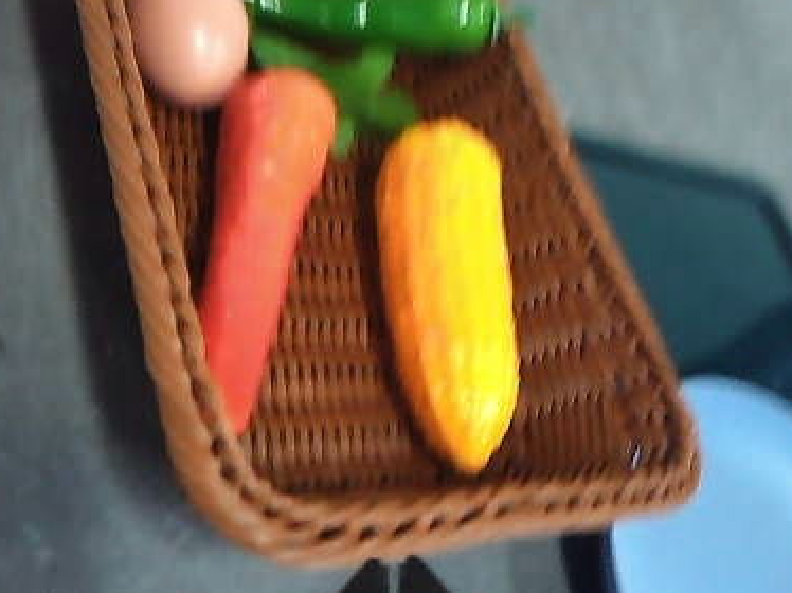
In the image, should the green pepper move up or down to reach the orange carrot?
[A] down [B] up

A

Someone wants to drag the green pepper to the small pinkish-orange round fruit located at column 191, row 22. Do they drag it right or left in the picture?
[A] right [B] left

B

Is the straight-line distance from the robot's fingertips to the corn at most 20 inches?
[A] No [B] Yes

B

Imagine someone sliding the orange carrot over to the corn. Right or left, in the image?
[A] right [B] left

A

